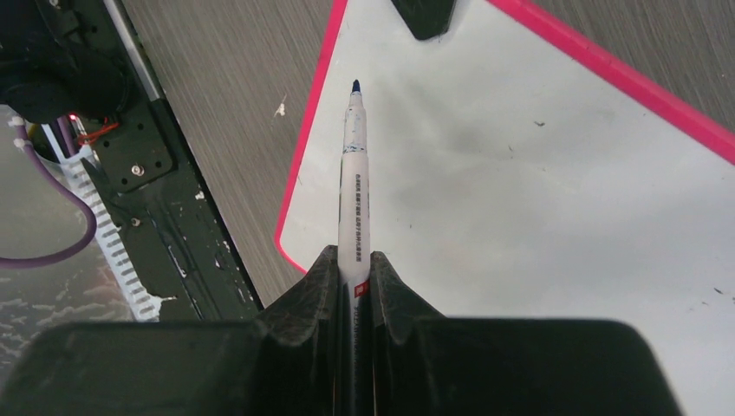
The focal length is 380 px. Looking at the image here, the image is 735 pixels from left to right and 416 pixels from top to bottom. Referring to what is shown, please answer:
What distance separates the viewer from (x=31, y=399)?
31 millimetres

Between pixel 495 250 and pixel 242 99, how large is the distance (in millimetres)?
272

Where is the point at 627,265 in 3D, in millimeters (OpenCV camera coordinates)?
(122, 24, 171)

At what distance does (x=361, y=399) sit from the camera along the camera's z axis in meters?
0.092

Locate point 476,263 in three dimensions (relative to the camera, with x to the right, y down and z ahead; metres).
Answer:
(0.069, 0.030, 0.226)

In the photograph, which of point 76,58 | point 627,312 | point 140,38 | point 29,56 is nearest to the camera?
point 627,312

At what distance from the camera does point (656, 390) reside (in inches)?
1.23

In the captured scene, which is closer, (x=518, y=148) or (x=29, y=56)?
(x=518, y=148)

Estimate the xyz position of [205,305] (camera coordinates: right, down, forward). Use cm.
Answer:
(-16.0, 9.5, 38.1)

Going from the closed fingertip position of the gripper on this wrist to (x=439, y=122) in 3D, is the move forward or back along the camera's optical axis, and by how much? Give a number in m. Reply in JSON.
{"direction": "forward", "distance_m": 0.026}

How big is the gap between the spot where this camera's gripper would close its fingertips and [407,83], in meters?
0.082

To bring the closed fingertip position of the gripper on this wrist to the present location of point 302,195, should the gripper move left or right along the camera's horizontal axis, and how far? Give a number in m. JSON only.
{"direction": "left", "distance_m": 0.042}

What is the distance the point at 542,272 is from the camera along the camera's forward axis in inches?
7.96

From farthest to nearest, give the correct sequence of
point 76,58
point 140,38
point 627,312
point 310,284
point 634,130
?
point 140,38
point 76,58
point 627,312
point 634,130
point 310,284

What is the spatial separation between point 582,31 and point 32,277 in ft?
1.939

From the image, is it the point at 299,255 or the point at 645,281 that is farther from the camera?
the point at 299,255

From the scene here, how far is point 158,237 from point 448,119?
32.7 cm

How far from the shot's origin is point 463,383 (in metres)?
0.032

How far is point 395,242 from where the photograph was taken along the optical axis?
25.7cm

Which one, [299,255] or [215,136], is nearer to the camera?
[299,255]

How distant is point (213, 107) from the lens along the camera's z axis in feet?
1.182

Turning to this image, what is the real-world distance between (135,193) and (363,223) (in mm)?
340

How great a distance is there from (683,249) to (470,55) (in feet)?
0.386

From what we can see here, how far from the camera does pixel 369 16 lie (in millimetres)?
154

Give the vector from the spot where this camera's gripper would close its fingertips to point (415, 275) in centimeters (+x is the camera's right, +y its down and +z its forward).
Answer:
(4.1, 2.7, 11.9)

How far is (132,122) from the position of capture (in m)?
0.359

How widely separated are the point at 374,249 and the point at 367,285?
16.2cm
